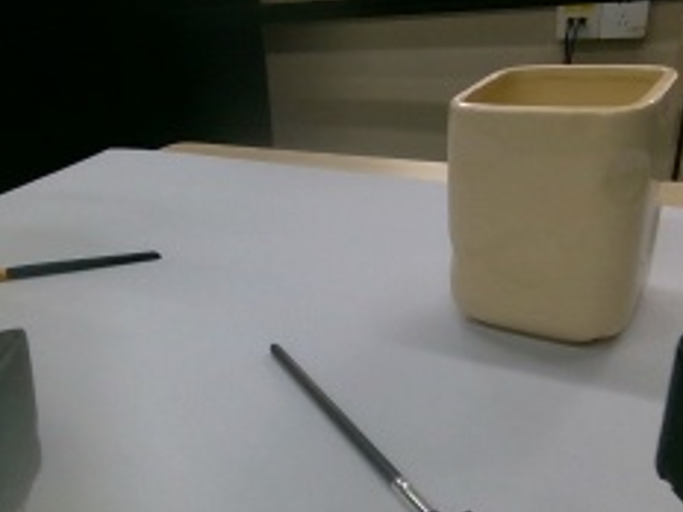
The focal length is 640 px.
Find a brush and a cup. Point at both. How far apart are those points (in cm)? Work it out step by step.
Brush: at (387, 466), depth ≈ 24.1 cm
Cup: at (554, 201), depth ≈ 26.0 cm
Difference in the image plane ≈ 12.6 cm
Depth difference = 26.0 − 24.1 = 1.9 cm
Straight-line distance = √(difference in the image plane² + depth difference²) = √(12.6² + 1.9²) = 12.7 cm
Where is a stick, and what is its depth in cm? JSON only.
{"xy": [51, 269], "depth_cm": 44.8}
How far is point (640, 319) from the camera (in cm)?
30.7
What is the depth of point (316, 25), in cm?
166.2
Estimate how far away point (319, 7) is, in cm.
126.5
